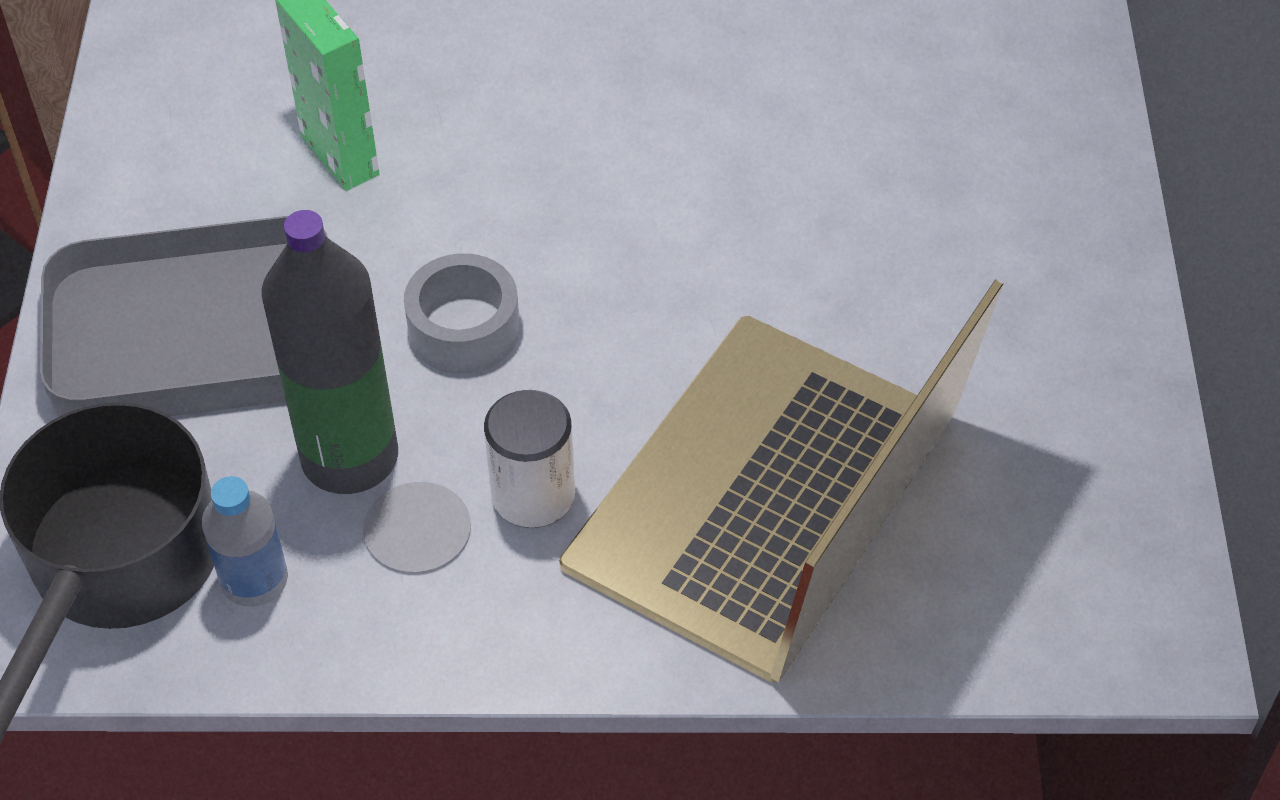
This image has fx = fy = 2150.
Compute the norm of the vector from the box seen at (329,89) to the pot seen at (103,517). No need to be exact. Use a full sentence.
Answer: Going straight from the box seen at (329,89) to the pot seen at (103,517) covers 0.4 m.
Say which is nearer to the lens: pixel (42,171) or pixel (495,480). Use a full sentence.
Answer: Measured from the camera, the closer of pixel (42,171) and pixel (495,480) is pixel (495,480).
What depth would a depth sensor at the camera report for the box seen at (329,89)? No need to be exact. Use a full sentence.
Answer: From the look of it, the box seen at (329,89) is 2.0 m from the camera.
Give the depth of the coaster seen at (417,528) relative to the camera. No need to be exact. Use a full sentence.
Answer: Relative to the camera, the coaster seen at (417,528) sits at a depth of 1.9 m.
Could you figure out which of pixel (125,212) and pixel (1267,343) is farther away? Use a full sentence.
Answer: Out of pixel (125,212) and pixel (1267,343), the one further from the camera is pixel (125,212).
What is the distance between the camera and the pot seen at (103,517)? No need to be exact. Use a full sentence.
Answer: The distance from the camera to the pot seen at (103,517) is 1.9 m.
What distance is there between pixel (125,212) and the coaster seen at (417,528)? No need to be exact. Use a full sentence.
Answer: The distance from pixel (125,212) to the coaster seen at (417,528) is 0.5 m.
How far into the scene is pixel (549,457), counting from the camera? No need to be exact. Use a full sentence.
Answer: Pixel (549,457) is at a depth of 1.8 m.
